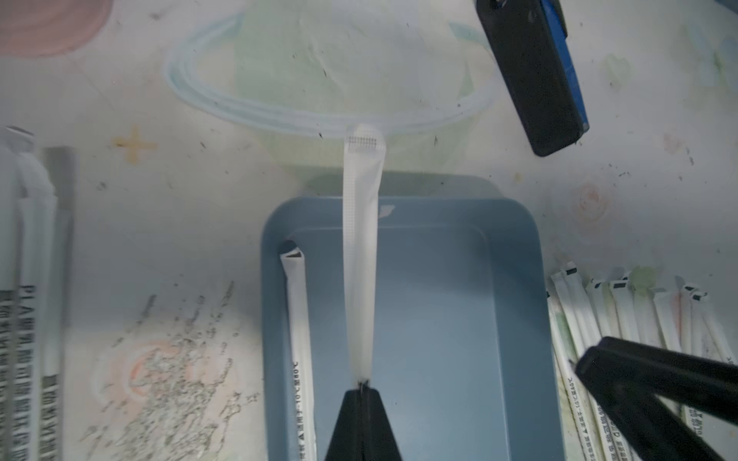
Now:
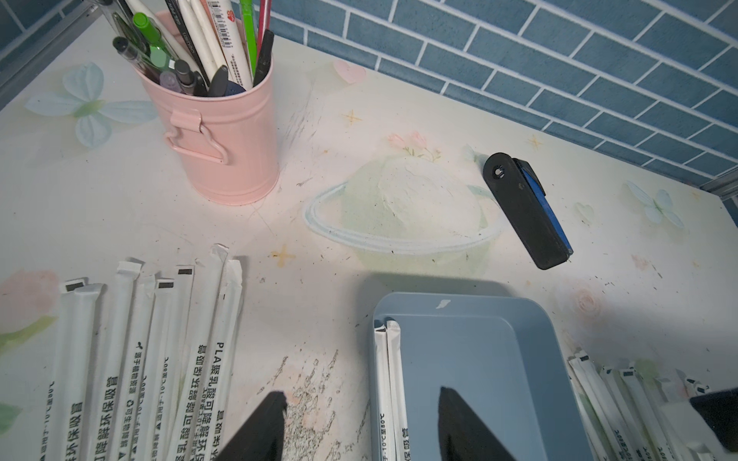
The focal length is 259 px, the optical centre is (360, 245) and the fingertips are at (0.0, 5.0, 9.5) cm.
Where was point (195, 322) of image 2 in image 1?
out of view
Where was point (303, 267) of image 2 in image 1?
[172, 162]
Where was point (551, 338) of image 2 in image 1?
[534, 251]
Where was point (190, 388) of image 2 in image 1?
out of view
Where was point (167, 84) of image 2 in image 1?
out of view
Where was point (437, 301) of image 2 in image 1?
[379, 207]
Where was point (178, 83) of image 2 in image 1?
out of view
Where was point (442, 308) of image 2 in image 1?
[385, 217]
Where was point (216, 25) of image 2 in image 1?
out of view
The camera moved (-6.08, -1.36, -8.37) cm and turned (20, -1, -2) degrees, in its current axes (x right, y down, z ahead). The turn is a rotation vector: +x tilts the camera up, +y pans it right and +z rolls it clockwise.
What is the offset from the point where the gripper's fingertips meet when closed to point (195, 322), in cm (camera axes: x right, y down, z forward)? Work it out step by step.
Same point in image 1: out of view, so can't triangulate
Depth by eye: about 21.7 cm
Right of the camera: about -13.8 cm
Down from the camera: about 5.9 cm
From the fingertips = (right, down, depth) - fingertips = (-13.8, 5.9, 21.7) - (0.0, 5.0, 9.5) = (-13.8, 0.9, 12.2) cm
Would the fingertips close on that exact spot? no
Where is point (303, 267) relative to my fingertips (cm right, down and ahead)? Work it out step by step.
Same point in image 1: (172, 162)
Lens distortion: small
With the camera's turn undone = (172, 162) rotated by (-20, 1, 2) degrees = (189, 250)
Disparity in x = 189 - 303 = -114 px
Pixels from centre = 189 - 360 = -171 px
Depth = (focal length * move right - pixels from centre * move ahead) / disparity = (259 * (-6.08) - (-171) * (-8.37)) / (-114) = (-1574.72 - 1431.27) / (-114) = -3005.99 / (-114) = 26.4 cm
Right of the camera: about -5.8 cm
Down from the camera: about 2.0 cm
From the fingertips = (right, down, depth) - fingertips = (-5.8, 2.0, 26.4) - (0.0, 5.0, 9.5) = (-5.8, -3.0, 16.9) cm
Would the fingertips close on that exact spot? no
